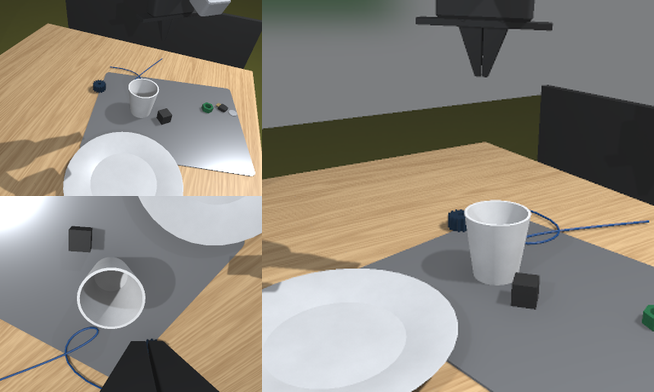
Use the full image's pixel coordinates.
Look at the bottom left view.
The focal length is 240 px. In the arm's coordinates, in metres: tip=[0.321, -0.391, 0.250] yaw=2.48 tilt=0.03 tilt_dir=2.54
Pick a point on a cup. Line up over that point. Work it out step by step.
Cup: pixel (110, 295)
Spot straight below the gripper: (120, 232)
Gap right in the picture ≈ -0.015 m
Gap up in the picture ≈ -0.081 m
Picture right, in the arm's axes = (cos(yaw), sin(yaw)) = (cos(2.48), sin(2.48)) = (-0.789, 0.614)
Picture up, in the arm's axes = (-sin(yaw), cos(yaw)) = (-0.614, -0.789)
Move = gap right × picture right + gap up × picture up = -0.015 × (-0.789, 0.614) + (-0.081) × (-0.614, -0.789) = (0.062, 0.055) m
New position = tip + move = (0.321, -0.391) + (0.062, 0.055) = (0.383, -0.336) m
Distance to move = √(0.062² + 0.055²) = 0.083 m
Already lined up (within 0.02 m)? 0.083 ≥ 0.02, so no
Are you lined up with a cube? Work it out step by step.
Cube: pixel (80, 238)
Spot straight below the gripper: (120, 232)
Gap right in the picture ≈ -0.049 m
Gap up in the picture ≈ -0.002 m
Picture right, in the arm's axes = (cos(yaw), sin(yaw)) = (cos(2.48), sin(2.48)) = (-0.789, 0.614)
Picture up, in the arm's axes = (-sin(yaw), cos(yaw)) = (-0.614, -0.789)
Move = gap right × picture right + gap up × picture up = -0.049 × (-0.789, 0.614) + (-0.002) × (-0.614, -0.789) = (0.040, -0.029) m
New position = tip + move = (0.321, -0.391) + (0.040, -0.029) = (0.361, -0.420) m
Distance to move = √(0.040² + (-0.029)²) = 0.049 m
Lined up (within 0.02 m)? 0.049 ≥ 0.02, so no
